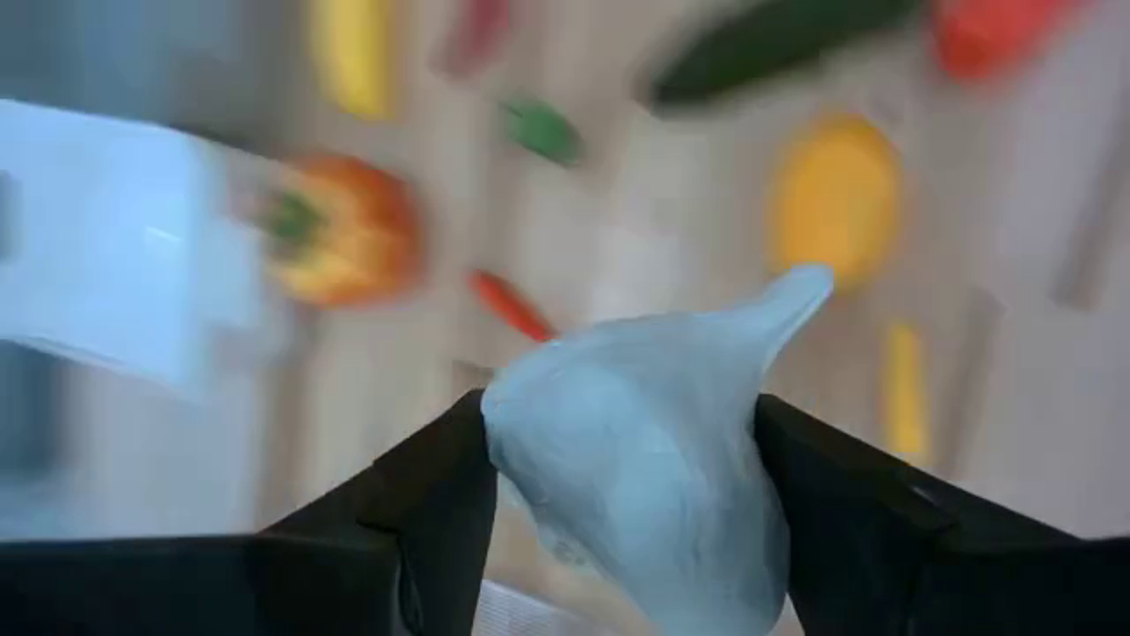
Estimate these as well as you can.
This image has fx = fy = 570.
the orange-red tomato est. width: 8 centimeters
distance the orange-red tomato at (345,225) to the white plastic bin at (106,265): 16 centimeters
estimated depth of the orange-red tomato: 28 centimeters
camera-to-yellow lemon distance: 23 centimeters
